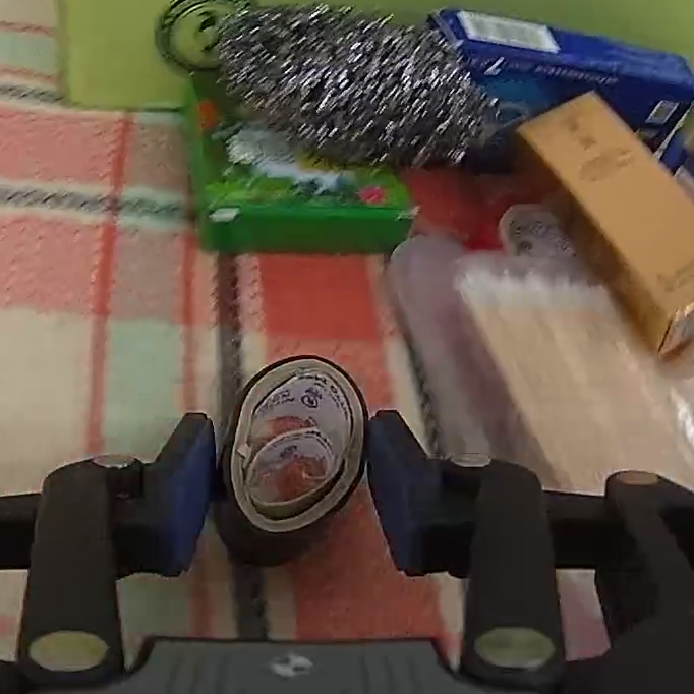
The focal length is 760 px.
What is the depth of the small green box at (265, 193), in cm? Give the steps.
Physical span ≈ 6.2 cm
Opposite edges: (188, 155), (381, 251)
Span in pixels = √((381 − 188)² + (251 − 155)²) = 216 px
Distance from the camera = focal length × physical span / span in pixels = 760 × 6.2 / 216 = 21.8 cm
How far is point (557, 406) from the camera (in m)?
0.176
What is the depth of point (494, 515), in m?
0.086
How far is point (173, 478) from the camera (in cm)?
10.6
